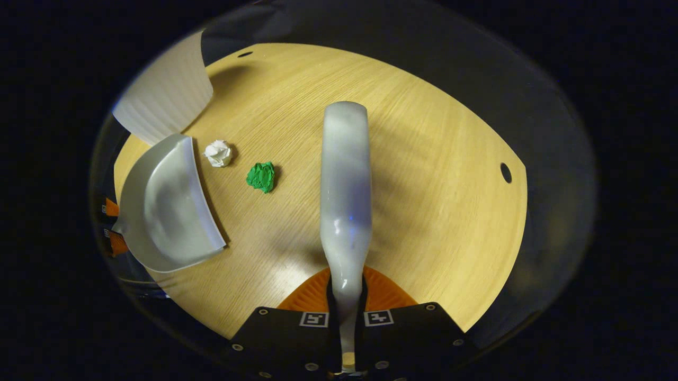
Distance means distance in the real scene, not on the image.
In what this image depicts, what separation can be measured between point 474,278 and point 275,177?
30.5 cm

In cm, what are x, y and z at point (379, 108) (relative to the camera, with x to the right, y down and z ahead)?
(6.5, -16.3, 21.2)

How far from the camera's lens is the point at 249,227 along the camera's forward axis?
0.173m

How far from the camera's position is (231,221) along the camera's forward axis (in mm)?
172

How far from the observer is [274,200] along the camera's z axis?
17.9 cm

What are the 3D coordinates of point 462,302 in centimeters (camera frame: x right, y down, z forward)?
(18.2, 15.5, 15.9)

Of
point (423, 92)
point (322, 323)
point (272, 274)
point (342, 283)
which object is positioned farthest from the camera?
point (423, 92)

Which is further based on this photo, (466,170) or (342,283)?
(466,170)

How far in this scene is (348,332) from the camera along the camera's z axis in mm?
94

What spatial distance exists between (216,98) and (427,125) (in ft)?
1.254

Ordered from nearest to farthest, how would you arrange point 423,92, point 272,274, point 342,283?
point 342,283 → point 272,274 → point 423,92

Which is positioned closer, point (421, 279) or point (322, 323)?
point (322, 323)

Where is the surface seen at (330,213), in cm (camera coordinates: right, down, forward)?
(-0.2, 0.4, 10.0)

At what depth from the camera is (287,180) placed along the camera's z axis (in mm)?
184

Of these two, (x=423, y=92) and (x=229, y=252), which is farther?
(x=423, y=92)

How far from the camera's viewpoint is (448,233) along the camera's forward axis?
0.179 meters

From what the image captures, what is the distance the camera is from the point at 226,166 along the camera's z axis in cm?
18.3

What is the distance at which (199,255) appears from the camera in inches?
6.17

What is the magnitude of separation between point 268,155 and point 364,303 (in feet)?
0.631

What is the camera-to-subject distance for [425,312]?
63 millimetres

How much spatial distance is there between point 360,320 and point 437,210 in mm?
171

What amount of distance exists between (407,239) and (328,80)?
1.001 feet

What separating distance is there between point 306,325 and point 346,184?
89 millimetres
